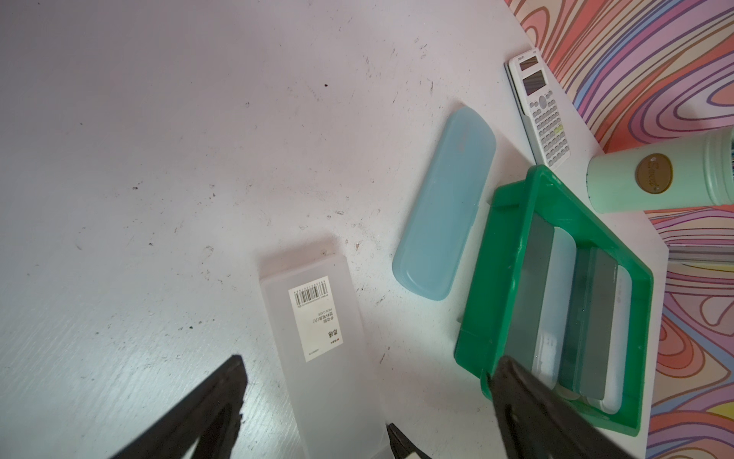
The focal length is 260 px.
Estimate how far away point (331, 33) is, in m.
0.25
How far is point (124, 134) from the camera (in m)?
0.17
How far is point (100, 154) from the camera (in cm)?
16.9
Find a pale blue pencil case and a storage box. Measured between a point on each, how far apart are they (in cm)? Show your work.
Pale blue pencil case: at (445, 206), depth ≈ 28.6 cm
Storage box: at (513, 206), depth ≈ 30.8 cm
Gap across the image ≈ 8.8 cm
Depth gap = 30.8 - 28.6 = 2.2 cm
Distance = sqrt(gap across the image^2 + depth gap^2) = sqrt(8.8^2 + 2.2^2) = 9.1 cm
